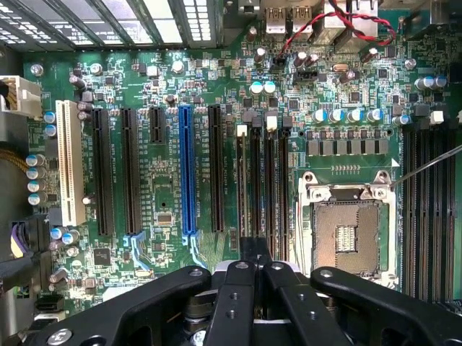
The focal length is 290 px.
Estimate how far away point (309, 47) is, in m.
0.20
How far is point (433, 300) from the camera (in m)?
0.21
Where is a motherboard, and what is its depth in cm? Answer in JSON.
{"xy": [170, 154], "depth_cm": 20.8}
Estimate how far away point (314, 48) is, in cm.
20.5
